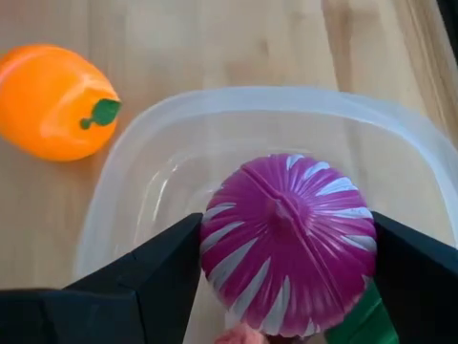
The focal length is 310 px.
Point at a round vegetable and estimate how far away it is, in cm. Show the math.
Location: (287, 243)
Edge pixels: (200, 245), (376, 245)
Size in the image = 376 - 200 = 176 px
Physical size ~ 5.0 cm
Depth = focal length * physical size / size in the image = 310 * 5.0 / 176 = 8.8 cm
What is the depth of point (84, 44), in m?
0.186
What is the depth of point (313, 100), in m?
0.197
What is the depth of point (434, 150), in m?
0.201
